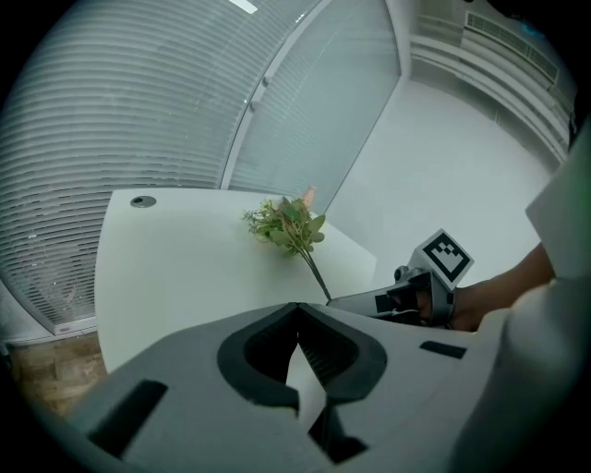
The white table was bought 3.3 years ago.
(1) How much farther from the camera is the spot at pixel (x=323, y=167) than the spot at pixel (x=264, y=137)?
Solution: 424 millimeters
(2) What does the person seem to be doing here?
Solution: They seem to be using a hand-held gripper to pick up or move a sprig of artificial-looking foliage.
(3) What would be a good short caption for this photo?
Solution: Gripper holding a leafy sprig
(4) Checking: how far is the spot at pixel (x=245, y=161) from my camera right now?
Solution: 547 millimeters
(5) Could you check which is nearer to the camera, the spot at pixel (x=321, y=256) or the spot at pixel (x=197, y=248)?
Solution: the spot at pixel (x=197, y=248)
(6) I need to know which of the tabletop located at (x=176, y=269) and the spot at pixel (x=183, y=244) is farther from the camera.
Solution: the spot at pixel (x=183, y=244)
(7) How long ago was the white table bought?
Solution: The white table was bought 3.3 years ago.
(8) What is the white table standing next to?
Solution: The white table is next to glass panels with blinds.
